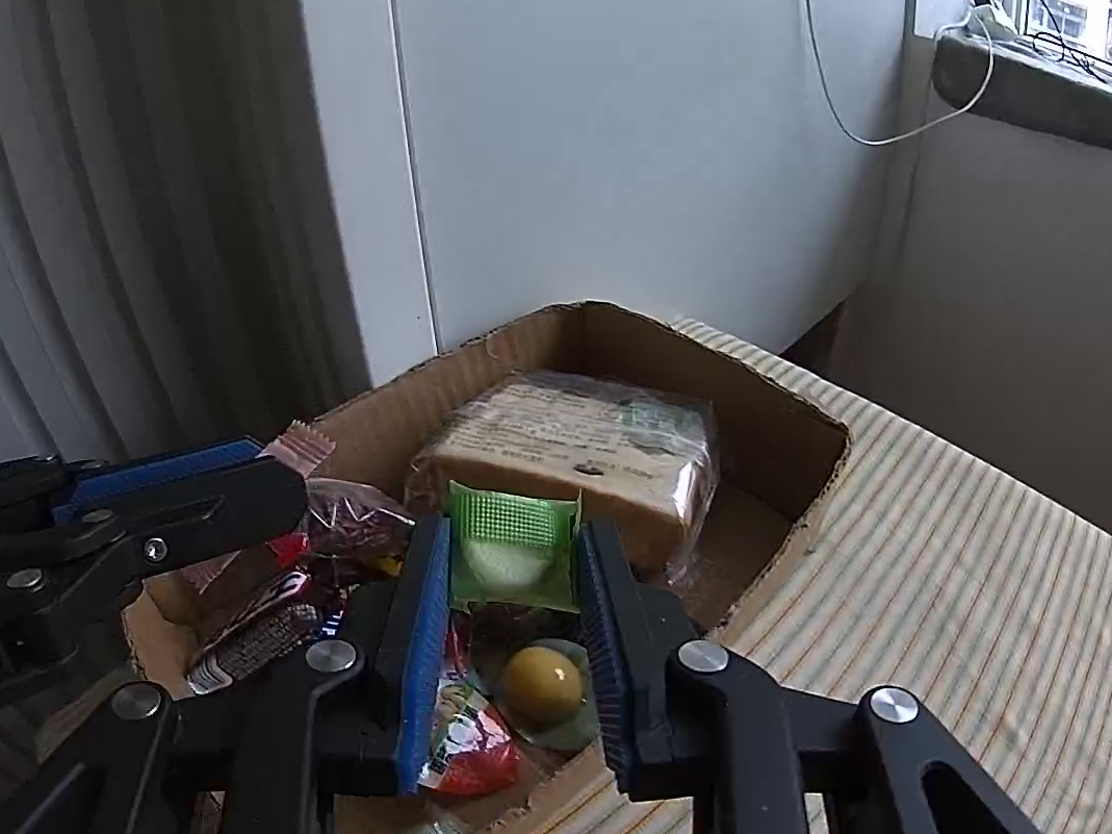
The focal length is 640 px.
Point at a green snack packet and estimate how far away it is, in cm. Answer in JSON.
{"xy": [512, 548], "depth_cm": 11.7}
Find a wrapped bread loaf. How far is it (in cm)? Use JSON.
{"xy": [577, 454], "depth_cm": 24.0}
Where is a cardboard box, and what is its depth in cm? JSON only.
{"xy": [801, 433], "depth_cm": 24.5}
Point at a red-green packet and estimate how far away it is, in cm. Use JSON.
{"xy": [468, 740], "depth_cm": 17.9}
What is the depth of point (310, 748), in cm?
6.0
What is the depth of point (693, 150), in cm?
36.2
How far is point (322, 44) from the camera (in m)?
0.190
